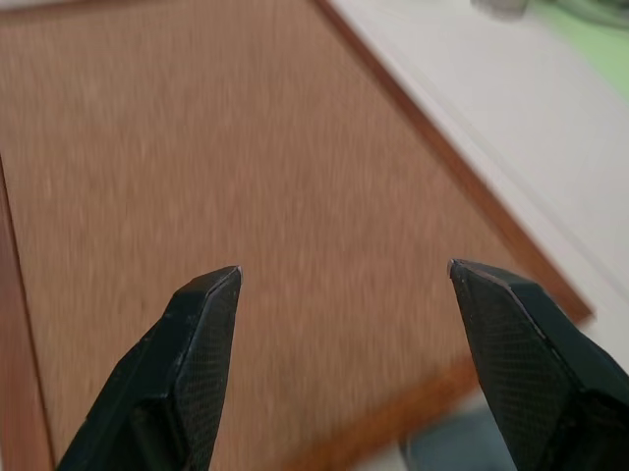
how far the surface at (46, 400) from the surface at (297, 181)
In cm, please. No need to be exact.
16
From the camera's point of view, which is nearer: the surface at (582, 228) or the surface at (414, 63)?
surface at (582, 228)
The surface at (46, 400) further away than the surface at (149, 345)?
Yes
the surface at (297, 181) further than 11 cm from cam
Yes
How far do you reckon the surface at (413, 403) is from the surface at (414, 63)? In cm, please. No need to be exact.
26
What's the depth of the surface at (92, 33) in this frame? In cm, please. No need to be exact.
27
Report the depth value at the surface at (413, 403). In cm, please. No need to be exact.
18
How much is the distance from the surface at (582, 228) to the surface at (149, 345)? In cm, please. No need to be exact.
28
